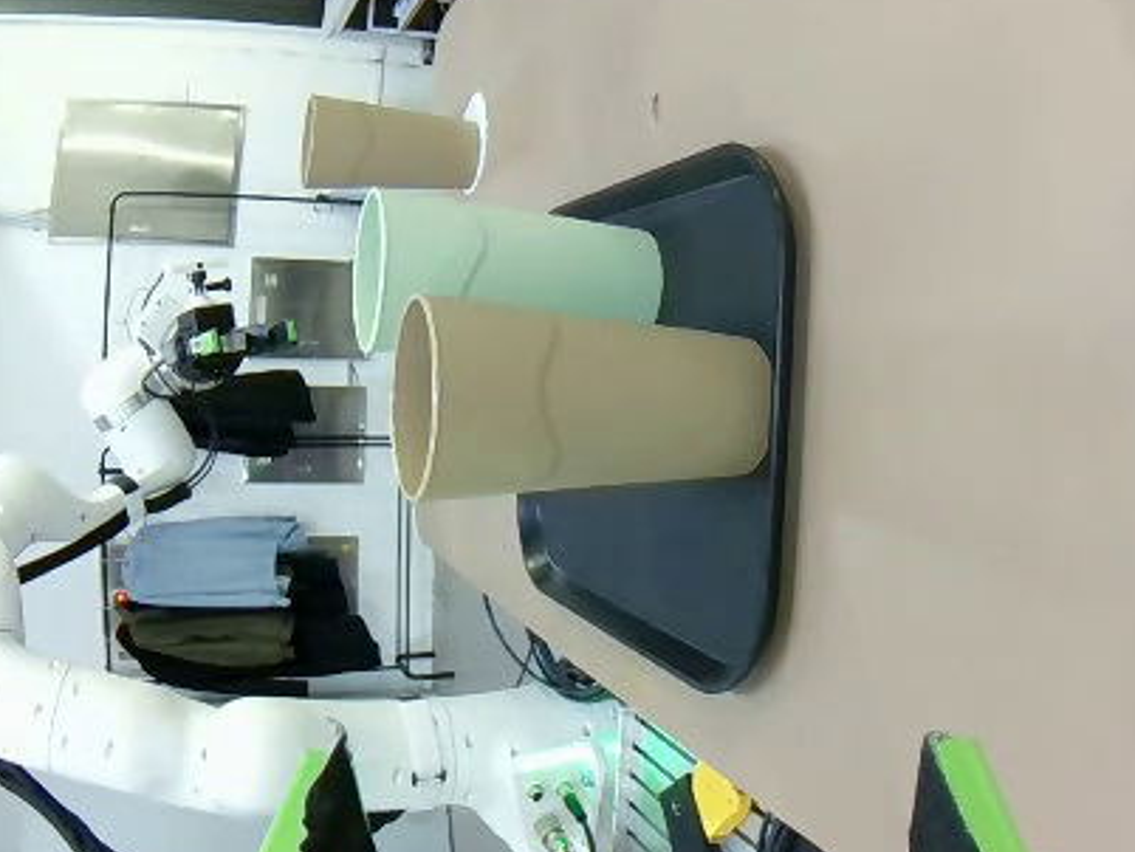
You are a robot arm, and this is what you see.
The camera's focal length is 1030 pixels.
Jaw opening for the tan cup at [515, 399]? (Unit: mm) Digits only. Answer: 69
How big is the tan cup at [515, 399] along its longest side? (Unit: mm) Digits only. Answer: 169
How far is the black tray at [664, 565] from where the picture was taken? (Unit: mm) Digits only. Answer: 553
